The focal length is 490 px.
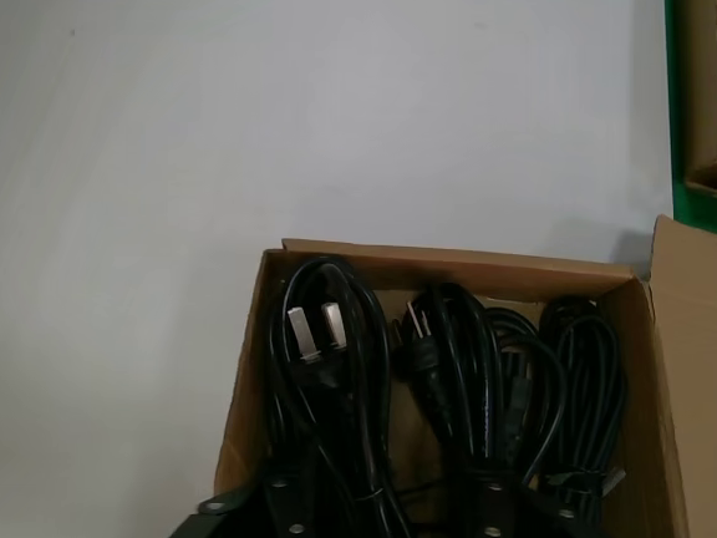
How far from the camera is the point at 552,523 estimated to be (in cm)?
10.3

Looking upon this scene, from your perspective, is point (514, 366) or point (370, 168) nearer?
point (514, 366)

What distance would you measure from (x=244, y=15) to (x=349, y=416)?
0.27m

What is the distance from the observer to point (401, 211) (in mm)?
291

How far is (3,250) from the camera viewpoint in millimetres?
257

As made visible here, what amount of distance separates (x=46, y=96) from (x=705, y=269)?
1.299 ft

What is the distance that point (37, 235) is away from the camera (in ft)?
0.86

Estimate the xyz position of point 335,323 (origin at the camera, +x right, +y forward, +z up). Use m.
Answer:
(-0.010, 0.210, -0.023)

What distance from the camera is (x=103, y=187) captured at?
274 millimetres

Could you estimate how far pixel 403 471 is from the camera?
245mm

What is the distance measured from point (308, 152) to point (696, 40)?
30.0 cm

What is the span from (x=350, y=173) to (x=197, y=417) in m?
0.16

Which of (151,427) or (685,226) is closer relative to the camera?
(151,427)

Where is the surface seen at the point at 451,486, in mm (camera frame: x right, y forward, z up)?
(46, 241, -108)

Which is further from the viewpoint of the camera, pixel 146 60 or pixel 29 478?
pixel 146 60

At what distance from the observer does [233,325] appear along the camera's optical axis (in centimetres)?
26.0

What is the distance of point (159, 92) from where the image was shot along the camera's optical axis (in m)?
0.29

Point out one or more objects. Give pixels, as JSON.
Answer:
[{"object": "cords", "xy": [454, 387]}]
